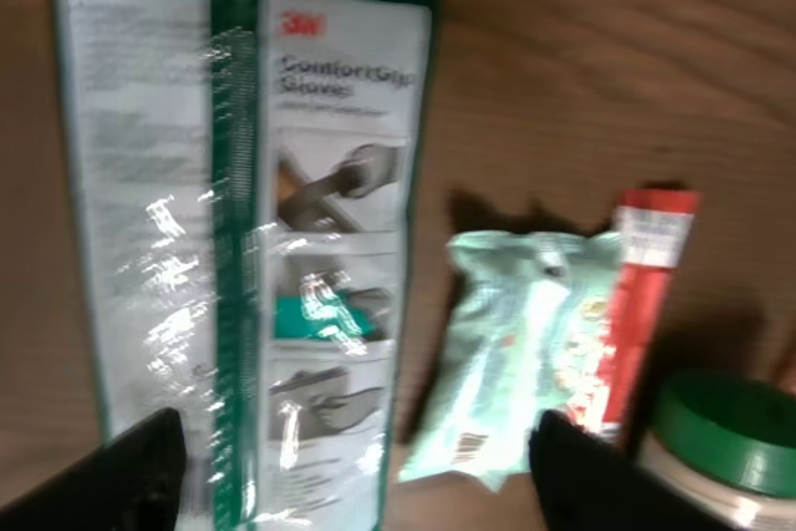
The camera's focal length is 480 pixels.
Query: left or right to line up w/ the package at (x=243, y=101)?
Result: left
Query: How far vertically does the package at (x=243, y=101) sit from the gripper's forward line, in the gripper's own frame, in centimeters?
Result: up: 5.0
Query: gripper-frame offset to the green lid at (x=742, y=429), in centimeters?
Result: right: 16.3, down: 7.6, forward: 7.7
